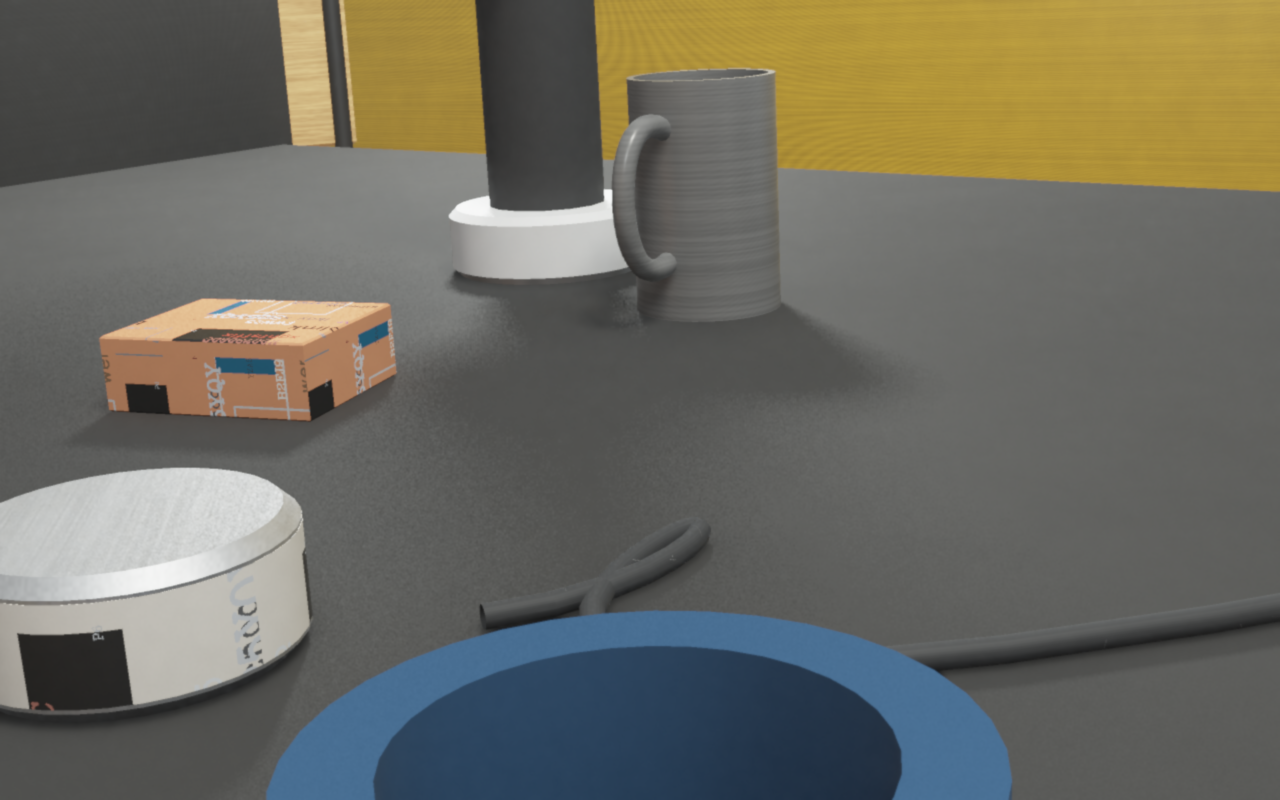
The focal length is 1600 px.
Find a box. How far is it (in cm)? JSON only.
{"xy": [249, 359], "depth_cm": 59.1}
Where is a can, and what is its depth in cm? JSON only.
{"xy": [146, 592], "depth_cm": 35.1}
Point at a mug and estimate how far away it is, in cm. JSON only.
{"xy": [700, 194], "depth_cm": 70.6}
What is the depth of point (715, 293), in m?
0.718
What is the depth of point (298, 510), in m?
0.396
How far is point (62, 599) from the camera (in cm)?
34.7
